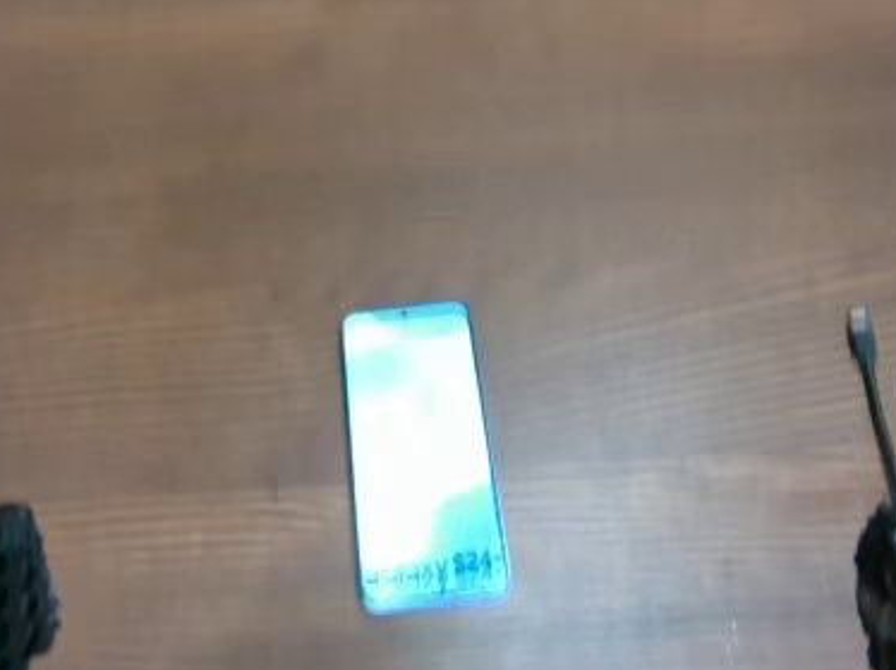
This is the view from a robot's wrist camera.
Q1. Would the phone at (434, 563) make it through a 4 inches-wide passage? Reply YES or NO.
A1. YES

